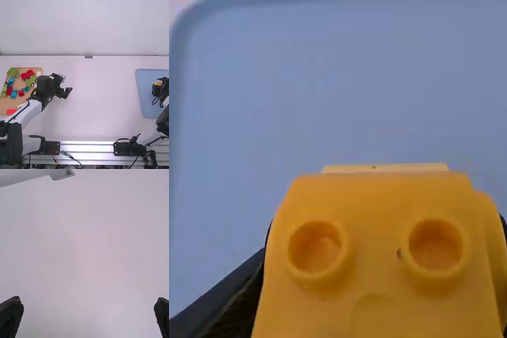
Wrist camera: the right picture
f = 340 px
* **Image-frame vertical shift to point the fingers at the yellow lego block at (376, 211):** Up
